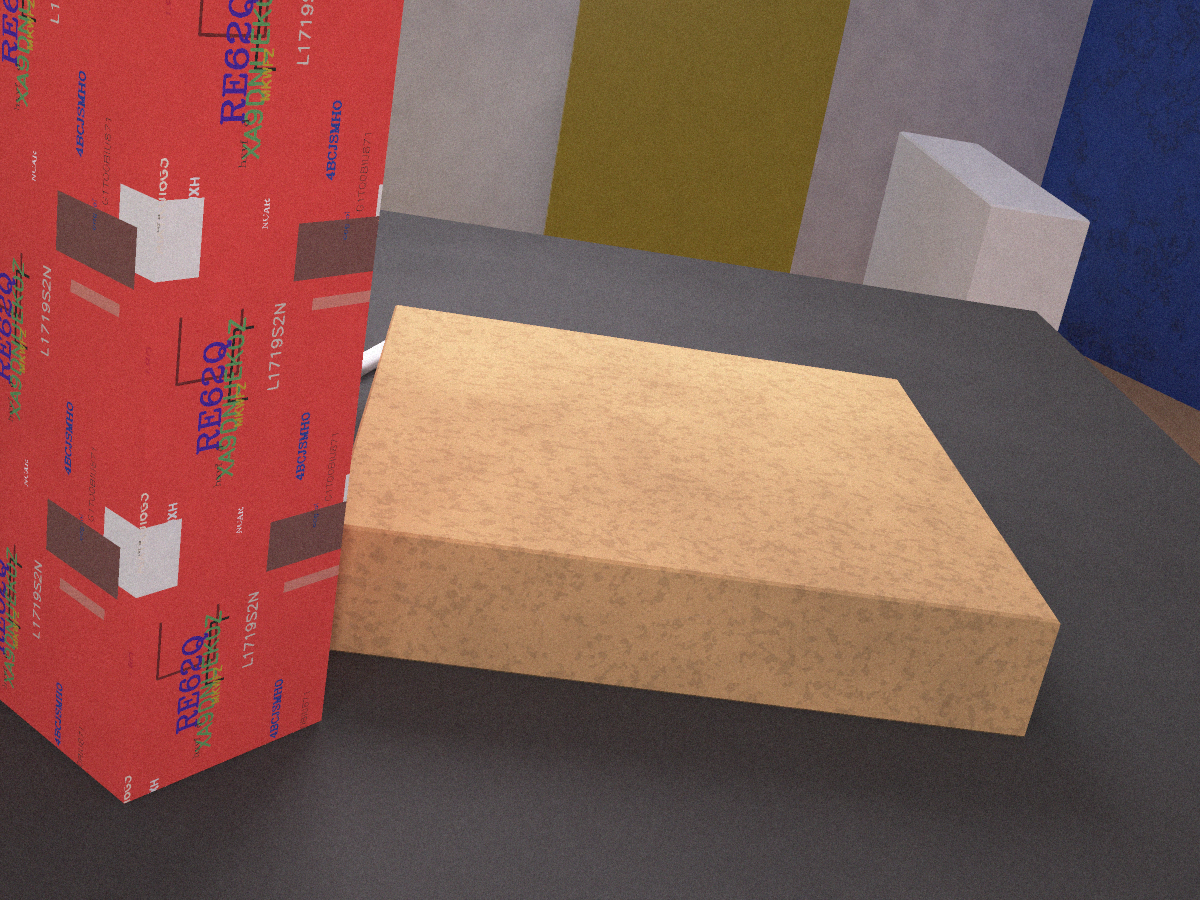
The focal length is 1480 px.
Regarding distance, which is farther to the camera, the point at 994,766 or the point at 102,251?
the point at 994,766

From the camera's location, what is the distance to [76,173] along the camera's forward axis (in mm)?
283

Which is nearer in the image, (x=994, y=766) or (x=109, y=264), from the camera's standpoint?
(x=109, y=264)

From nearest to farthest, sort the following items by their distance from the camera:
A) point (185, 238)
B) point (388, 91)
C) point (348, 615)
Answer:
point (185, 238) → point (388, 91) → point (348, 615)

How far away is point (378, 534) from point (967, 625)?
6.16 inches

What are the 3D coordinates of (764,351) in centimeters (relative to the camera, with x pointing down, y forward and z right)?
(-4.7, 70.2, 7.8)

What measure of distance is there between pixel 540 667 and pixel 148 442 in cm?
14.1

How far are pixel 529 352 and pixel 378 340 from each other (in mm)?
120

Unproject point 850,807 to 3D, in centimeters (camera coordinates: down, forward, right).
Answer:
(8.7, 36.3, 6.1)

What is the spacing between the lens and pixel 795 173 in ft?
7.917

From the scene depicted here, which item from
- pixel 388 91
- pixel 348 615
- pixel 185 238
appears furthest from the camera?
pixel 348 615

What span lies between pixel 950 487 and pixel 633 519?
12.1cm

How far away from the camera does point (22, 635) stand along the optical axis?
1.085 feet

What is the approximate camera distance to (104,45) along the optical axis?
269 millimetres

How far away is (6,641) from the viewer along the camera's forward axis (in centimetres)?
33.6

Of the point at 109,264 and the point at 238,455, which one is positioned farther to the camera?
the point at 238,455

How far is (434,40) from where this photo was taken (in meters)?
3.087

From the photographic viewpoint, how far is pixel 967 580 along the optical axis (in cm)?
40.8

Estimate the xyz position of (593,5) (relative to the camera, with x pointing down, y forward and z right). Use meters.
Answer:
(-0.689, 2.300, -0.010)

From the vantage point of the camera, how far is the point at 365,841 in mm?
320

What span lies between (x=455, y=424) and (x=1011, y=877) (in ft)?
0.672

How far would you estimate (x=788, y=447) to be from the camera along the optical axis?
48.1 centimetres

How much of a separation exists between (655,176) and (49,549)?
7.055 feet
